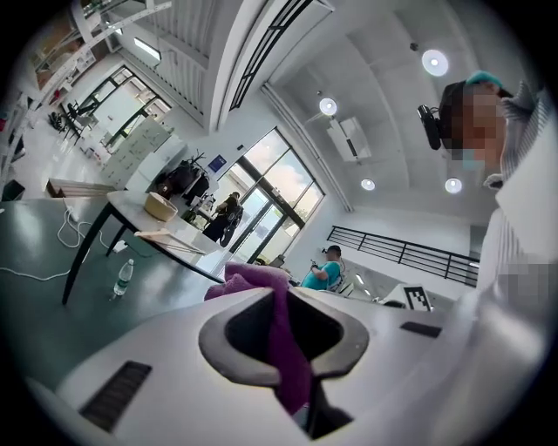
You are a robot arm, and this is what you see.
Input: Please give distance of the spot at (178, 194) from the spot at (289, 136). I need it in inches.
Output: Approximately 159.3in.
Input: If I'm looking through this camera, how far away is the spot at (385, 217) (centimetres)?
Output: It's about 435.9cm away.
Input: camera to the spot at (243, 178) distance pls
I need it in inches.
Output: 157.0in, roughly.
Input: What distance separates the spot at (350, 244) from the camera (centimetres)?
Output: About 485.3cm from the camera.
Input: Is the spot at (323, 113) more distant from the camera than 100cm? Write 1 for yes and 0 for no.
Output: 1
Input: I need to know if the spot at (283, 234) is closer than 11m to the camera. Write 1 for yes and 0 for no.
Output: 1
